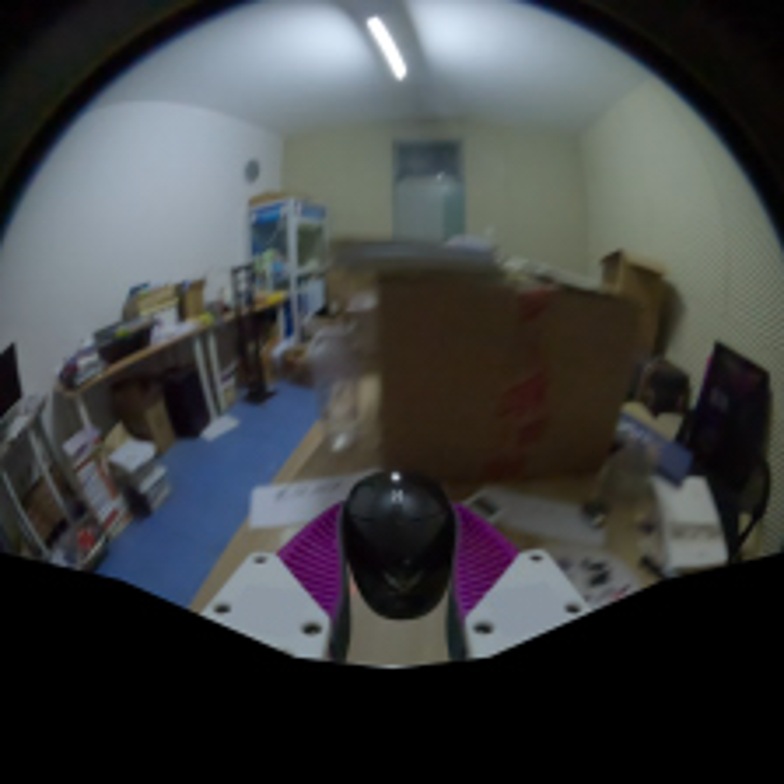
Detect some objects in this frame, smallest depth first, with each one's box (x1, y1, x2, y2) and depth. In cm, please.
white paper sheet: [546, 542, 640, 609], 27.0 cm
clear plastic bottle: [584, 441, 665, 570], 39.3 cm
large cardboard box: [378, 273, 637, 483], 40.0 cm
white paper sheet: [248, 469, 378, 528], 43.1 cm
clear plastic bottle: [308, 326, 360, 452], 50.8 cm
large cardboard box: [112, 378, 175, 455], 149.5 cm
black computer tower: [164, 368, 210, 438], 175.9 cm
white metal shelf: [248, 200, 329, 343], 280.3 cm

